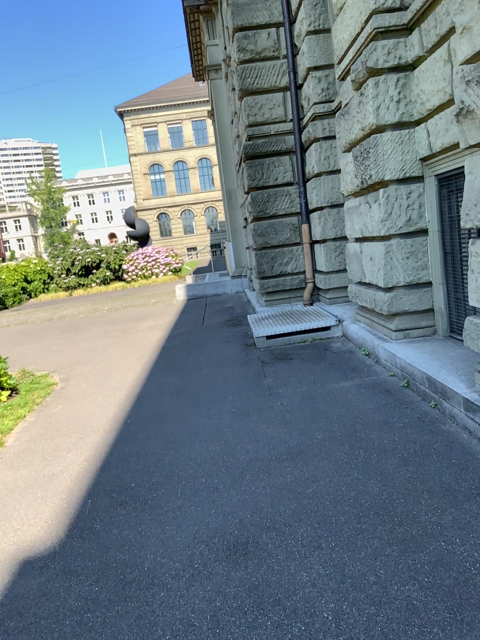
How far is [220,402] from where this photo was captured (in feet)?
16.0

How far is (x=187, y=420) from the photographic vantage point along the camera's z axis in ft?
14.9

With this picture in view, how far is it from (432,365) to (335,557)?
2.41 meters

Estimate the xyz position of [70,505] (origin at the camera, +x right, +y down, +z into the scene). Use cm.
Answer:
(-103, 118, 328)

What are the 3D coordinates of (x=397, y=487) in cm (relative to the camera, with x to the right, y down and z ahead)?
(88, 97, 296)

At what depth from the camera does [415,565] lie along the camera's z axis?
229cm

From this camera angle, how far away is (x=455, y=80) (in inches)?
133

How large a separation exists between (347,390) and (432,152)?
2.21 m

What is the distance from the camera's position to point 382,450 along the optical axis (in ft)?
11.4

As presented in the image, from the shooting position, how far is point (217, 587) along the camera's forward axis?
233 centimetres

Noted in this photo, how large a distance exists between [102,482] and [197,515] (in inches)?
35.4

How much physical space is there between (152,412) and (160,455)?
1.00 meters

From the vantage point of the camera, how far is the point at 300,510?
9.42 feet

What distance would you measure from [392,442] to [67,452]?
2458 mm

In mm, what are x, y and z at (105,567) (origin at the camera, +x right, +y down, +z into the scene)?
(-649, 1234, 2594)

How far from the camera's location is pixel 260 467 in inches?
136

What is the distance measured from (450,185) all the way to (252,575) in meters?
3.84

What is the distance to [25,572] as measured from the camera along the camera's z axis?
2.64 m
